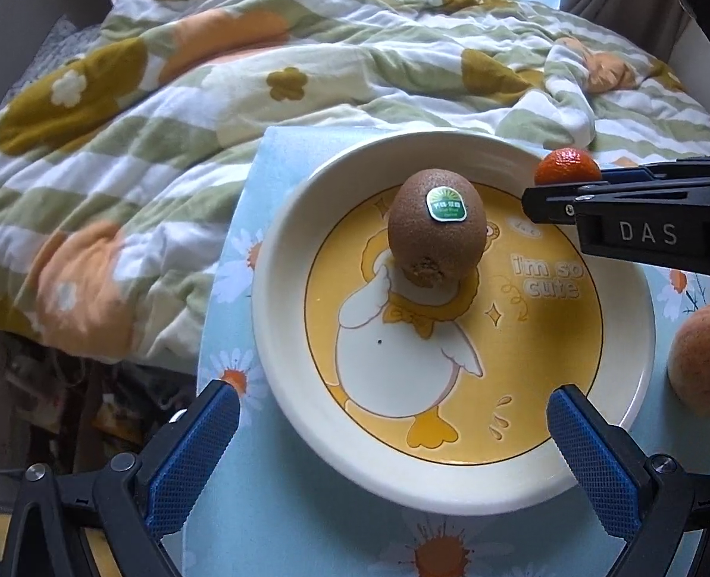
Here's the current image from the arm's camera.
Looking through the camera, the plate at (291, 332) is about 0.164 metres away.
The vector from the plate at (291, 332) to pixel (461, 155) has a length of 0.139 metres.
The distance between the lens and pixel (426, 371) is 0.165 metres.
